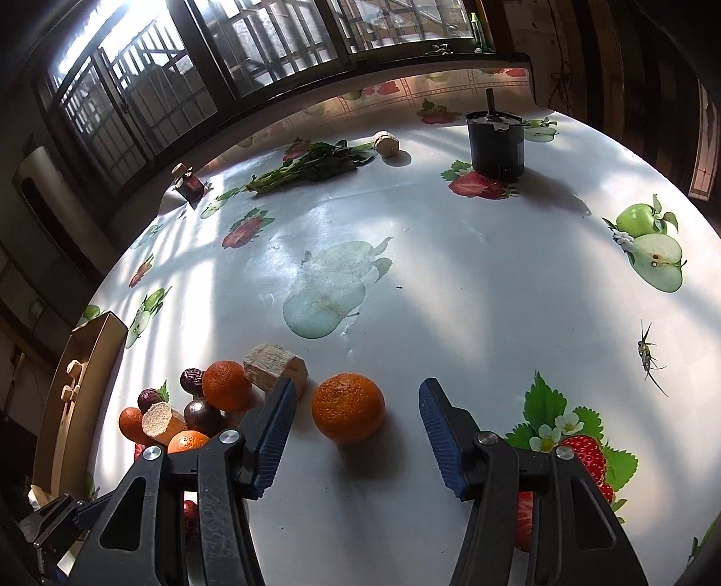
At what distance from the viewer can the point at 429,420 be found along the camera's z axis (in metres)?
0.101

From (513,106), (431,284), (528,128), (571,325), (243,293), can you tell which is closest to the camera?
(571,325)

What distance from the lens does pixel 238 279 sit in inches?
9.51

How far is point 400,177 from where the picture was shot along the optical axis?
0.269 metres

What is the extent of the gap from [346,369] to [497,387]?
0.265 feet

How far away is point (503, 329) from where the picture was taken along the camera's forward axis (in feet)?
0.444

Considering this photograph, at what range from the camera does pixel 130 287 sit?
1.205 feet

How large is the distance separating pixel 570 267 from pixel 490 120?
0.163 meters

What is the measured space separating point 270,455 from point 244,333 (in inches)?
5.24

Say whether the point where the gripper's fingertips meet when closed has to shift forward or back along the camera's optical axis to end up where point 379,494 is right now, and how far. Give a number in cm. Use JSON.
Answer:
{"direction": "back", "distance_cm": 2.4}

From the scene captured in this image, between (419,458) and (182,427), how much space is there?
0.494ft

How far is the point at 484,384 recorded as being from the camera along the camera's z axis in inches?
4.78

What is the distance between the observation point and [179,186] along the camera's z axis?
19.76 inches

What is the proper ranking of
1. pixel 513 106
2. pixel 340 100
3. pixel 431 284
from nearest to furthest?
pixel 431 284
pixel 513 106
pixel 340 100

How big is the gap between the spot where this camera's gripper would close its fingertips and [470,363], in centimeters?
5.8

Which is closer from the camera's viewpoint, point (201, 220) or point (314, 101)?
point (201, 220)

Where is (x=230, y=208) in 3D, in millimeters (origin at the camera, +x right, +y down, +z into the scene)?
(-196, -160, 380)

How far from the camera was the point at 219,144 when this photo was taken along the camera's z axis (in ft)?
3.436

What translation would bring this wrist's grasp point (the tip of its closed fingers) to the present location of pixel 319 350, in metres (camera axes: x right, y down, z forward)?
(-0.023, -0.013, 0.036)

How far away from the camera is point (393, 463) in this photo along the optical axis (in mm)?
113

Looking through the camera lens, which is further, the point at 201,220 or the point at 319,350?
the point at 201,220

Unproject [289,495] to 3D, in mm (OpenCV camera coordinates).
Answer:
(-34, 93, 115)

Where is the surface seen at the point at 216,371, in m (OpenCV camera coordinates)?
(-0.082, 0.035, 0.145)

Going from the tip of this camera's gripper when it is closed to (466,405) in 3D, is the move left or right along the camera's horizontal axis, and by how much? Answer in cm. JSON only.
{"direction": "right", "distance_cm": 5.1}

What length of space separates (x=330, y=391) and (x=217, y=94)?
154.4 cm

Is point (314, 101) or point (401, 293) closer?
point (401, 293)

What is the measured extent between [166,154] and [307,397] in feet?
5.834
